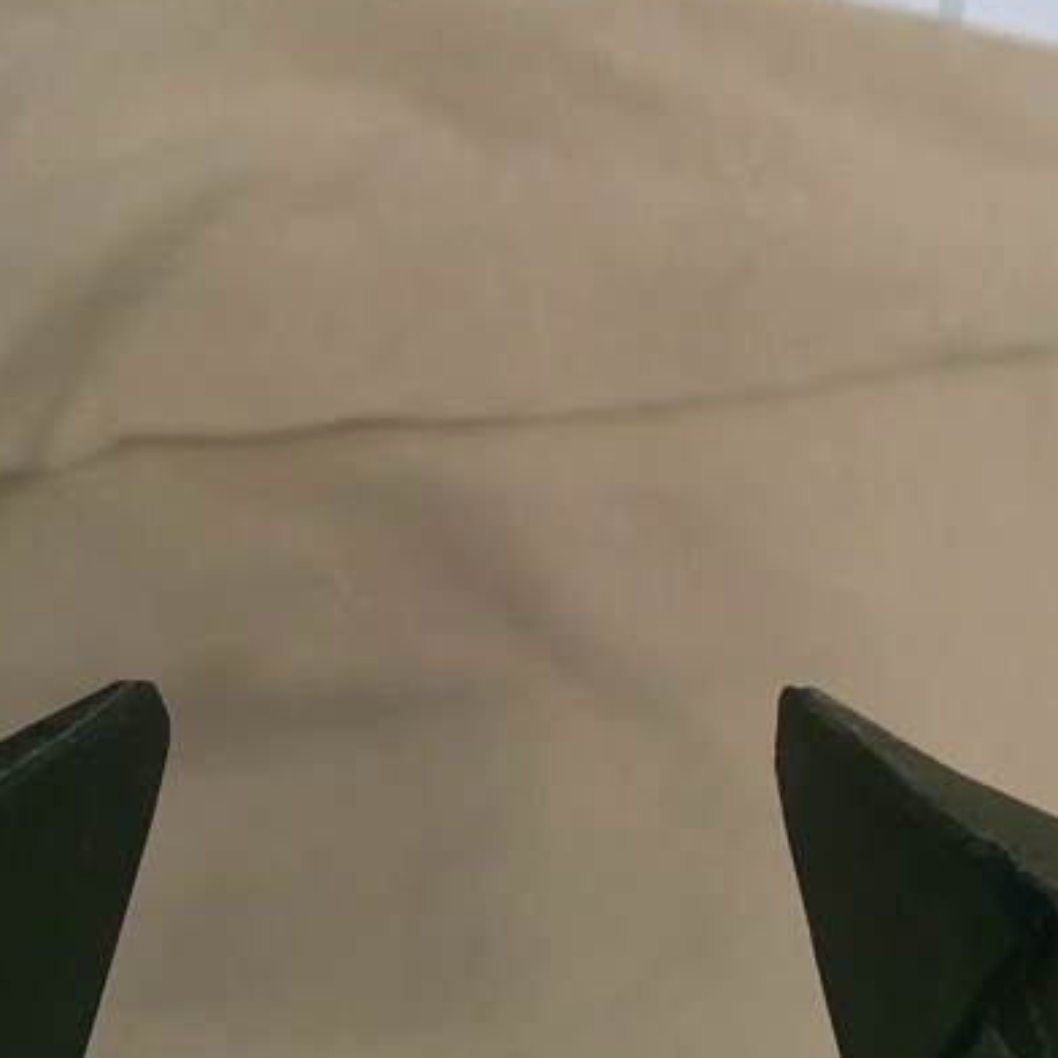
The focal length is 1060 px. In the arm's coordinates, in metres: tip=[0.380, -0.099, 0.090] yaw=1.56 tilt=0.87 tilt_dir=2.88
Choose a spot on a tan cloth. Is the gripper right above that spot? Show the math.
Tan cloth: pixel (881, 357)
Going straight down, the gripper lands at: (376, 649)
Error right in the picture: about 0.124 m
Error up in the picture: about 0.067 m
Picture right, in the arm's axes = (cos(yaw), sin(yaw)) = (cos(1.56), sin(1.56)) = (0.011, 1.000)
Picture up, in the arm's axes = (-sin(yaw), cos(yaw)) = (-1.000, 0.011)
Move = error right * picture right + error up * picture up = 0.124 * (0.011, 1.000) + 0.067 * (-1.000, 0.011) = (-0.066, 0.125) m
Goal = tip + move = (0.380, -0.099) + (-0.066, 0.125) = (0.314, 0.026) m
Distance to move = sqrt((-0.066)^2 + 0.125^2) = 0.141 m
Lined up (within 0.02 m)? 0.141 >= 0.02, so no
